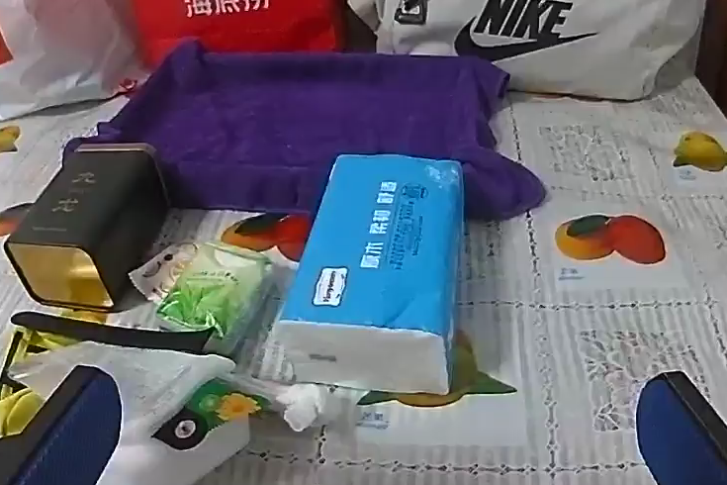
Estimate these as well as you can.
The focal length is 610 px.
Query: Between the blue tissue pack and the white plastic bag at pixel x=23, y=32, which one has the shorter length in reality?
Result: blue tissue pack
Query: In the picture, is the white plastic bag at pixel x=23, y=32 further left or further right than the purple towel at pixel x=243, y=130?
Result: left
Query: I need the image direction: is the purple towel at pixel x=243, y=130 up or down from the white plastic bag at pixel x=23, y=32 in this shot?
Result: down
Query: How far should the purple towel at pixel x=243, y=130 move left/right, up/down and forward/back, in the camera's frame, to reach where the blue tissue pack at pixel x=369, y=304 is? Measure in centimeters.
Result: right 12.3, then down 12.0, then back 25.0
Query: Against the blue tissue pack, is the white plastic bag at pixel x=23, y=32 farther from or nearer to the camera? Reply farther or closer.
Result: farther
